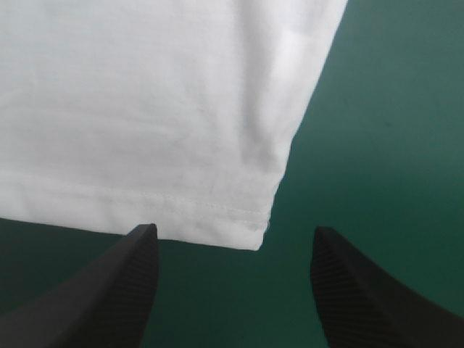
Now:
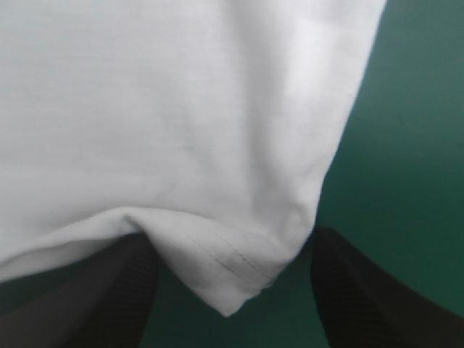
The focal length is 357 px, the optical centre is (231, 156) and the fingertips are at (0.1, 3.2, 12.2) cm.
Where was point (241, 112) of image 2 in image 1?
[240, 87]
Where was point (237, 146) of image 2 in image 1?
[235, 112]
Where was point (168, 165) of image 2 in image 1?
[185, 121]
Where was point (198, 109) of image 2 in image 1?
[211, 83]
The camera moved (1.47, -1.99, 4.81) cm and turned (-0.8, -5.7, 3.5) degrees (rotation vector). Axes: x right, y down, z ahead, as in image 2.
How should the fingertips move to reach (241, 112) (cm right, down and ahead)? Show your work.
In image 1: (240, 87)
Lens distortion: small
Without the rotation = (240, 87) rotated by (0.8, 5.7, -3.5) degrees = (271, 80)
Shift in y = 80 - 112 = -32 px
Pixels from centre = 80 - 156 = -76 px
Depth = (focal length * move down - pixels from centre * move ahead) / shift = (357 * (-1.99) - (-76) * 4.81) / (-32) = (-710.43 - (-365.56)) / (-32) = -344.87 / (-32) = 10.8 cm
Right of the camera = (x - centre x) * depth / focal length = (241 - 231) * 10.8 / 357 = 0.3 cm
Down from the camera = (y - centre y) * depth / focal length = (112 - 156) * 10.8 / 357 = -1.3 cm
From the fingertips = (right, down, depth) - fingertips = (0.3, -1.3, 10.8) - (0.1, 3.2, 12.2) = (0.2, -4.5, -1.4) cm
Between the fingers? no
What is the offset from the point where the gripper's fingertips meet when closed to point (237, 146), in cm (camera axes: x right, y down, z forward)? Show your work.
In image 1: (235, 112)
Lens distortion: small
Without the rotation = (235, 112) rotated by (0.8, 5.7, -3.5) degrees = (268, 105)
Shift in y = 105 - 146 = -41 px
Pixels from centre = 105 - 156 = -51 px
Depth = (focal length * move down - pixels from centre * move ahead) / shift = (357 * (-1.99) - (-51) * 4.81) / (-41) = (-710.43 - (-245.31)) / (-41) = -465.12 / (-41) = 11.3 cm
Right of the camera = (x - centre x) * depth / focal length = (237 - 231) * 11.3 / 357 = 0.2 cm
Down from the camera = (y - centre y) * depth / focal length = (146 - 156) * 11.3 / 357 = -0.3 cm
From the fingertips = (right, down, depth) - fingertips = (0.2, -0.3, 11.3) - (0.1, 3.2, 12.2) = (0.1, -3.5, -0.9) cm
Between the fingers? no
